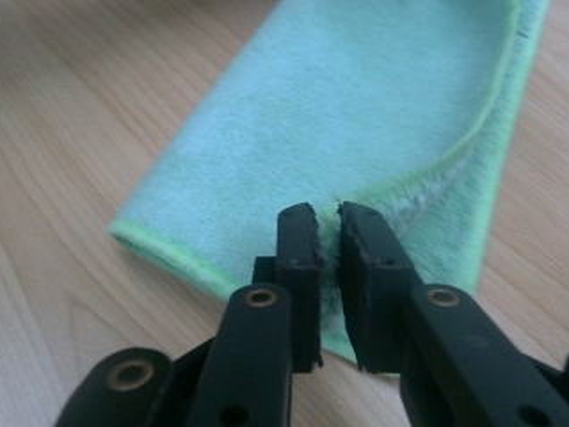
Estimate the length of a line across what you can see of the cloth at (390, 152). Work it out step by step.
Real size ≈ 13.2 cm
Endpoints: (225, 72), (495, 203)
Apparent size = sqrt((495 - 225)^2 + (203 - 72)^2) = 300 px
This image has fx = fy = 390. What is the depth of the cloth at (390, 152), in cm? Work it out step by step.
Depth = focal length * real size / apparent size = 390 * 13.2 / 300 = 17.2 cm
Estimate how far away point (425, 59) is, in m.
0.185
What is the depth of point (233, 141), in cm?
16.4
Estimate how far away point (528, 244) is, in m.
0.146
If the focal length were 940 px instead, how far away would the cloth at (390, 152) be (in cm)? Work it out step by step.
Depth = focal length * real size / apparent size = 940 * 13.2 / 300 = 41.4 cm
